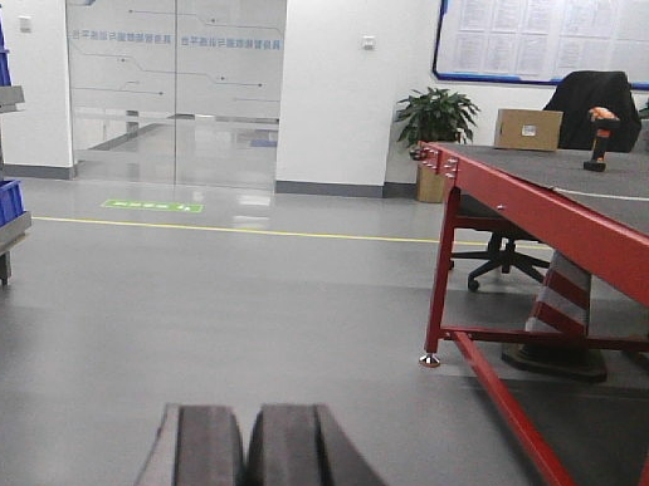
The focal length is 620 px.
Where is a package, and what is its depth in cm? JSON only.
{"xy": [521, 128], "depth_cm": 243.7}
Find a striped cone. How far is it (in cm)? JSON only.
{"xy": [561, 310], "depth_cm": 230.6}
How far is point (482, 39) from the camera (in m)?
5.276
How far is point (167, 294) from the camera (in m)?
2.908
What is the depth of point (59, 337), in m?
2.402
